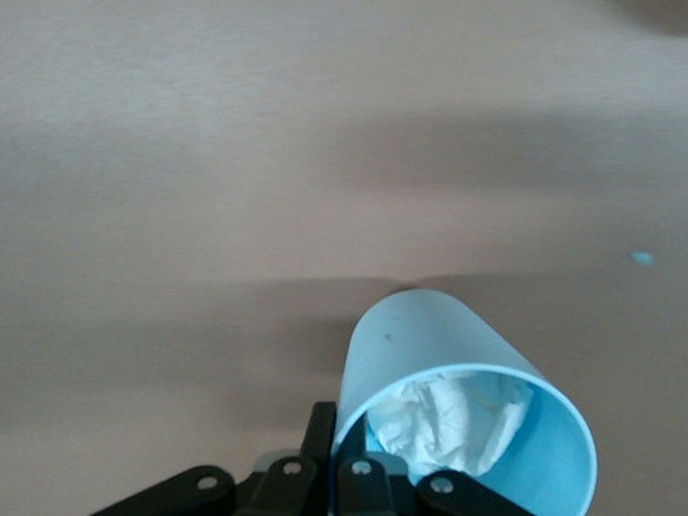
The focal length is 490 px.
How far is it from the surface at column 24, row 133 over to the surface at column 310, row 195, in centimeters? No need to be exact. approximately 12 centimeters
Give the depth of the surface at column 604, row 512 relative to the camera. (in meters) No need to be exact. approximately 0.25 meters
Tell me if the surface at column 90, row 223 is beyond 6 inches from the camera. yes
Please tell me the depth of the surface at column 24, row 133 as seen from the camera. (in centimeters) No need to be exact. approximately 20 centimeters
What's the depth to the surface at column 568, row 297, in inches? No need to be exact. approximately 9 inches
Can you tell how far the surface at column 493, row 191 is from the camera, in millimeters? approximately 205 millimeters
